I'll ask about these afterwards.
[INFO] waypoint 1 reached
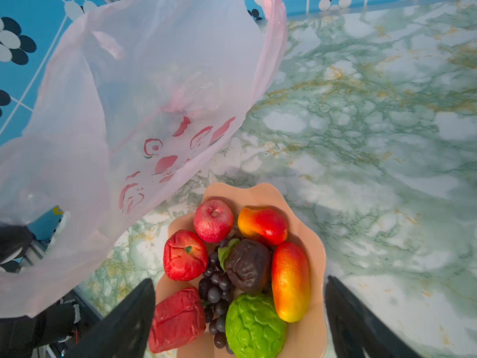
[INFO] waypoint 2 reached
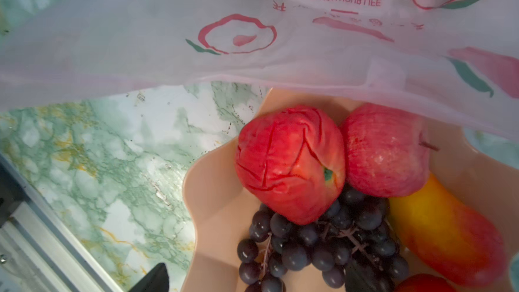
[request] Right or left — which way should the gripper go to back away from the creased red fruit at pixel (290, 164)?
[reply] Left
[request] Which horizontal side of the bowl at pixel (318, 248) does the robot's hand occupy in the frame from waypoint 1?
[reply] Left
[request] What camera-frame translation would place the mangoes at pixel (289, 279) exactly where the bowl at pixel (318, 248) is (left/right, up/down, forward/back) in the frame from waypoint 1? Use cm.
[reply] Right: 3.6 cm / up: 2.9 cm / forward: 1.1 cm
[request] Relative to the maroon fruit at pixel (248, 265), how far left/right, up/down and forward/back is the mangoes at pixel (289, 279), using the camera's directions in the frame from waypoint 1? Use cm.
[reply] Right: 4.7 cm / down: 1.2 cm / back: 0.7 cm
